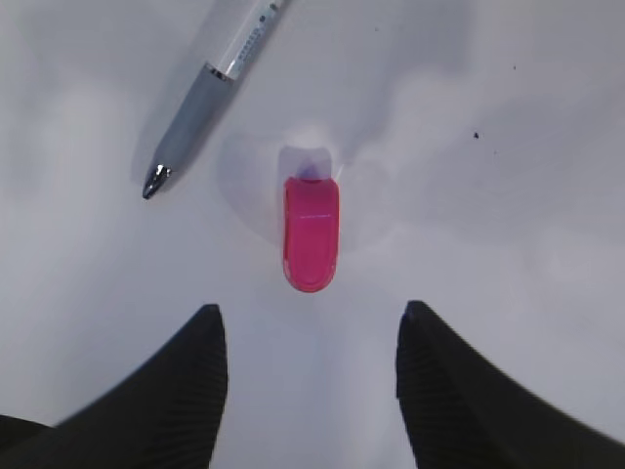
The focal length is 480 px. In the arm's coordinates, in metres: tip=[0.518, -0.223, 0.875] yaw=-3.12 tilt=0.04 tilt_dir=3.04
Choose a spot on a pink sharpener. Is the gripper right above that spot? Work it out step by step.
Pink sharpener: pixel (310, 232)
Going straight down, the gripper lands at: (301, 230)
Error right in the image ≈ 0.003 m
Error up in the image ≈ -0.001 m
Image right, in the arm's axes = (cos(yaw), sin(yaw)) = (cos(-3.12), sin(-3.12)) = (-1.000, -0.022)
Image up, in the arm's axes = (-sin(yaw), cos(yaw)) = (0.022, -1.000)
Move = error right · image right + error up · image up = 0.003 · (-1.000, -0.022) + (-0.001) · (0.022, -1.000) = (-0.003, 0.001) m
New position = tip + move = (0.518, -0.223) + (-0.003, 0.001) = (0.515, -0.222) m
Distance to move = √((-0.003)² + 0.001²) = 0.003 m
Lined up (within 0.02 m)? 0.003 < 0.02, so yes
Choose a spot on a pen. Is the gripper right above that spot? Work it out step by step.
Pen: pixel (195, 117)
Going straight down, the gripper lands at: (301, 230)
Error right in the image ≈ -0.036 m
Error up in the image ≈ 0.033 m
Image right, in the arm's axes = (cos(yaw), sin(yaw)) = (cos(-3.12), sin(-3.12)) = (-1.000, -0.022)
Image up, in the arm's axes = (-sin(yaw), cos(yaw)) = (0.022, -1.000)
Move = error right · image right + error up · image up = -0.036 · (-1.000, -0.022) + 0.033 · (0.022, -1.000) = (0.037, -0.032) m
New position = tip + move = (0.518, -0.223) + (0.037, -0.032) = (0.555, -0.255) m
Distance to move = √(0.037² + (-0.032)²) = 0.049 m
Lined up (within 0.02 m)? 0.049 ≥ 0.02, so no
